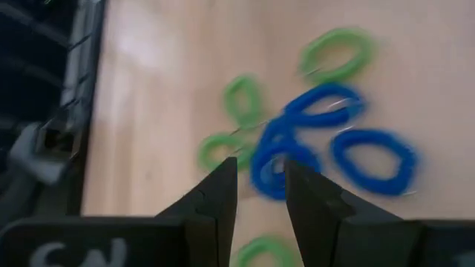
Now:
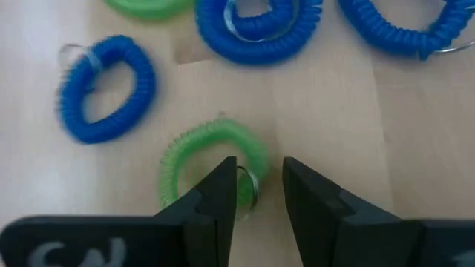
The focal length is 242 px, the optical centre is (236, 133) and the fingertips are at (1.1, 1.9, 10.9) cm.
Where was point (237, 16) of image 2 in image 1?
[272, 172]
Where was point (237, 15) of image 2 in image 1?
[273, 171]
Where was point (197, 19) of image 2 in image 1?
[251, 174]
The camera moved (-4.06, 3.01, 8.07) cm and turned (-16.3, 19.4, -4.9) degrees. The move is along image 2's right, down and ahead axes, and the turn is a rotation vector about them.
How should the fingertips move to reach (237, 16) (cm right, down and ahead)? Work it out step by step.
Match in image 1: (272, 172)
Lens distortion: small
Without the rotation = (272, 172) rotated by (16.3, -19.4, 4.9) degrees = (188, 101)
Parallax in y = 101 − 16 = 85 px
Pixels from centre = 101 − 133 = -32 px
Depth = (focal length × move down − pixels from centre × move ahead) ÷ parallax = (242 × 3.01 − (-32) × 8.07) ÷ 85 = (728.42 − (-258.24)) ÷ 85 = 986.66 ÷ 85 = 11.6 cm
Right of the camera = (x − centre x) × depth ÷ focal length = (237 − 236) × 11.6 ÷ 242 = 0.0 cm
Down from the camera = (y − centre y) × depth ÷ focal length = (16 − 133) × 11.6 ÷ 242 = -5.6 cm
Offset = (right, down, depth) − fingertips = (0.0, -5.6, 11.6) − (1.1, 1.9, 10.9) = (-1.1, -7.5, 0.7) cm
Is that point where the fingertips would close? no
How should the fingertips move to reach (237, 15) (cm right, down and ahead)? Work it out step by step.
Match in image 1: (273, 171)
Lens distortion: small
Without the rotation = (273, 171) rotated by (16.3, -19.4, 4.9) degrees = (189, 101)
Parallax in y = 101 − 15 = 86 px
Pixels from centre = 101 − 133 = -32 px
Depth = (focal length × move down − pixels from centre × move ahead) ÷ parallax = (242 × 3.01 − (-32) × 8.07) ÷ 86 = (728.42 − (-258.24)) ÷ 86 = 986.66 ÷ 86 = 11.5 cm
Right of the camera = (x − centre x) × depth ÷ focal length = (237 − 236) × 11.5 ÷ 242 = 0.0 cm
Down from the camera = (y − centre y) × depth ÷ focal length = (15 − 133) × 11.5 ÷ 242 = -5.6 cm
Offset = (right, down, depth) − fingertips = (0.0, -5.6, 11.5) − (1.1, 1.9, 10.9) = (-1.1, -7.5, 0.6) cm
Is that point where the fingertips would close? no
